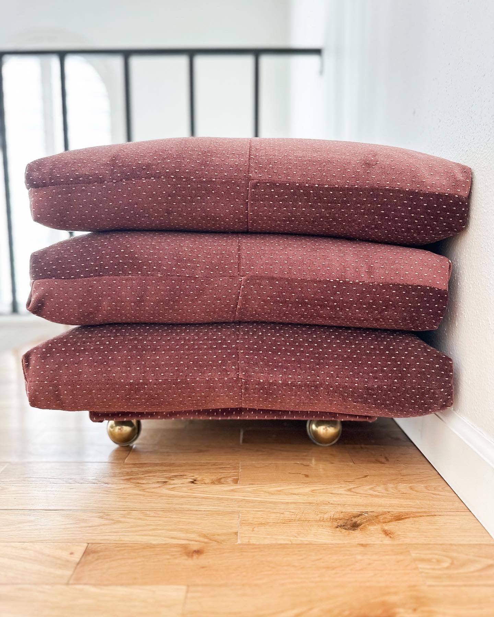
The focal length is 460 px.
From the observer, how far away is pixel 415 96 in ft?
2.64

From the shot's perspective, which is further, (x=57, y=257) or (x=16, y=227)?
(x=16, y=227)

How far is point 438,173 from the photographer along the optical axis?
630 millimetres

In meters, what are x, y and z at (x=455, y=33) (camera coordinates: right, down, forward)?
(0.29, -0.39, 0.65)

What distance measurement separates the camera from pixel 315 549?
0.49m

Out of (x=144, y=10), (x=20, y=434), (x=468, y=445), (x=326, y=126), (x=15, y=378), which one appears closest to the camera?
(x=468, y=445)

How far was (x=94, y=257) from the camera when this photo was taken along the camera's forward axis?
655 mm

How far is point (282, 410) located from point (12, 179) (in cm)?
357

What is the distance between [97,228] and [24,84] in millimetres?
3491

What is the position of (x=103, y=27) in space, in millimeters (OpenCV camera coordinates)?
(-1040, -2041, 3348)

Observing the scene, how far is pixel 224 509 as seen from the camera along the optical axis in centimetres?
58

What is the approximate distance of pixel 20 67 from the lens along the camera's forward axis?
11.3 feet

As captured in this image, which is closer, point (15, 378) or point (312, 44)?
point (15, 378)

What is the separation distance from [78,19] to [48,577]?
3884 millimetres

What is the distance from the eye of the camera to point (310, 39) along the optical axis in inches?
82.4

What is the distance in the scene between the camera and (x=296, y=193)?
2.08ft

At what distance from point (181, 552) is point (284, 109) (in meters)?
3.50

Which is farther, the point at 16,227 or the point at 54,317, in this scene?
the point at 16,227

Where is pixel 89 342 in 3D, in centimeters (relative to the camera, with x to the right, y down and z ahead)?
(-23, 5, 67)

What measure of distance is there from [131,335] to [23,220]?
318cm

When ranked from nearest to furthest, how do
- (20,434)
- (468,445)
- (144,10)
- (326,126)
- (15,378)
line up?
(468,445) < (20,434) < (15,378) < (326,126) < (144,10)

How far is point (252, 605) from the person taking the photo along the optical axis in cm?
41

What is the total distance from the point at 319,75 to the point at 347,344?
150 centimetres
